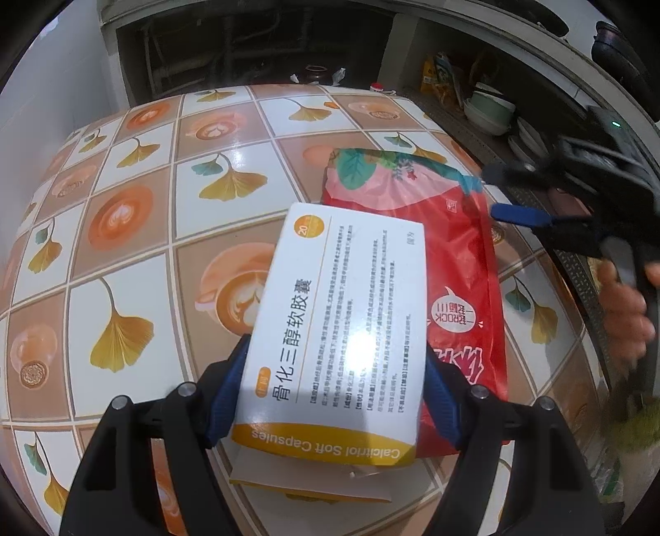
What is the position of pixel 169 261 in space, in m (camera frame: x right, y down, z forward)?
(-0.098, -0.010, 0.133)

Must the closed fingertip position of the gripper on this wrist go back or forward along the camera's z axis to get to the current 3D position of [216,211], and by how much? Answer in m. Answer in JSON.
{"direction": "forward", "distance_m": 0.025}

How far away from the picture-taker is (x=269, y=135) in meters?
0.208

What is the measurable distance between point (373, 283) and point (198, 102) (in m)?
0.323

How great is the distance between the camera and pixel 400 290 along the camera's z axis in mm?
101

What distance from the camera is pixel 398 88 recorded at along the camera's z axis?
700 mm

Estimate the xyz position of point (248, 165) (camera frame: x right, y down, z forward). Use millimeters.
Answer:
(-65, -90, 182)

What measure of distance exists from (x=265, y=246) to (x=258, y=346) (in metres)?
0.075

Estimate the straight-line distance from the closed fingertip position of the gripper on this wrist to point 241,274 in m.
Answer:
0.062

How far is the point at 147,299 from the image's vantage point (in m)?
0.119

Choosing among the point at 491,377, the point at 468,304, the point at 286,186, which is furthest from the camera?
the point at 286,186

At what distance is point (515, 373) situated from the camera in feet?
0.424

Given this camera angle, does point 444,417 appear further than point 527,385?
No

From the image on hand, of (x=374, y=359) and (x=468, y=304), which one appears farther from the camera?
(x=468, y=304)

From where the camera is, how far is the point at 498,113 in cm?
51.0

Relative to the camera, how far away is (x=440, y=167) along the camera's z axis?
0.574 ft

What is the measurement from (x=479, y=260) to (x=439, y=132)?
0.216 m

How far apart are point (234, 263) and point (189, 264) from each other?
2.9 centimetres

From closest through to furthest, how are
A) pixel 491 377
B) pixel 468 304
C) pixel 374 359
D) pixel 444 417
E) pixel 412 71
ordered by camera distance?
pixel 444 417
pixel 374 359
pixel 491 377
pixel 468 304
pixel 412 71

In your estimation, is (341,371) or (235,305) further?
(235,305)

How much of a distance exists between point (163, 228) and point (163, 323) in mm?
69

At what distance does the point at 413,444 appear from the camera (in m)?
0.075

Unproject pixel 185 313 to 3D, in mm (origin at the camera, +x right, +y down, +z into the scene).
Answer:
(-78, 19, 120)

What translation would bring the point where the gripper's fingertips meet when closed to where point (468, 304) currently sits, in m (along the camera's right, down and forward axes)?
(0.088, -0.018, 0.013)

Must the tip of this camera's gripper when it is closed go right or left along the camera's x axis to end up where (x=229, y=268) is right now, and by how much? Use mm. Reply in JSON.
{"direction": "left", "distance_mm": 57}

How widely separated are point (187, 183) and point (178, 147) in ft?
0.211

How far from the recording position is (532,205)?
48.8cm
